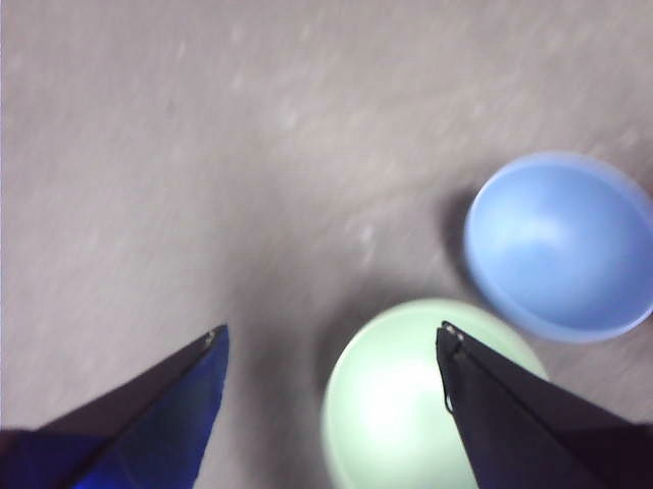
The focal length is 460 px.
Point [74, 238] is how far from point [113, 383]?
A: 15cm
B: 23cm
A

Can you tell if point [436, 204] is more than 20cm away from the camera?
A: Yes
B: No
A

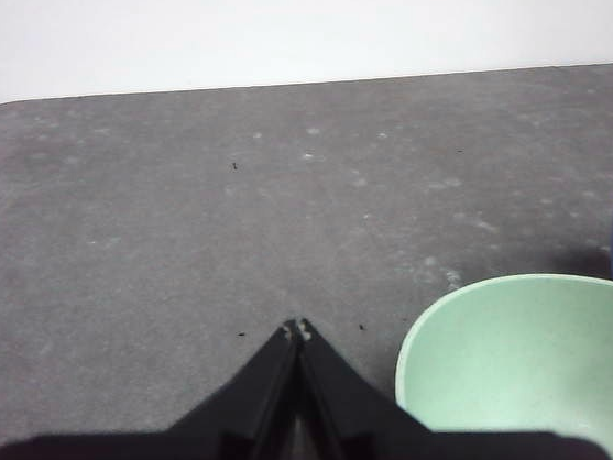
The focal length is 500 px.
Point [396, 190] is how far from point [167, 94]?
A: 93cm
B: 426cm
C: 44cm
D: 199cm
C

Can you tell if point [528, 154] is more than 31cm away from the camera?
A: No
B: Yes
B

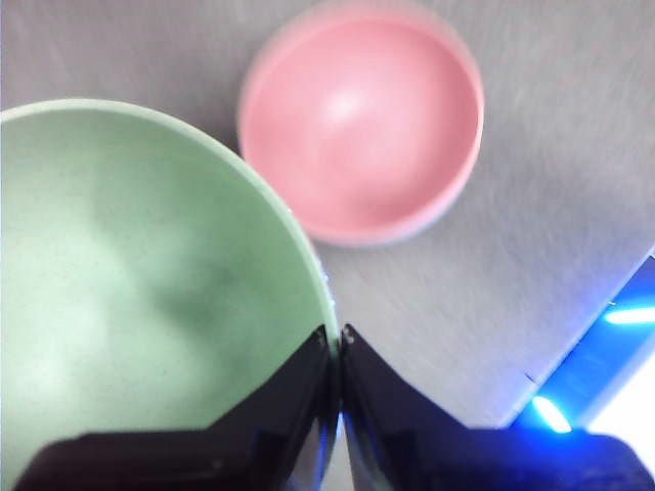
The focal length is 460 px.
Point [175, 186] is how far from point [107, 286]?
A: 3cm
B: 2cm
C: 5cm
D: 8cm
C

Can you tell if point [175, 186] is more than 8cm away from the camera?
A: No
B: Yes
B

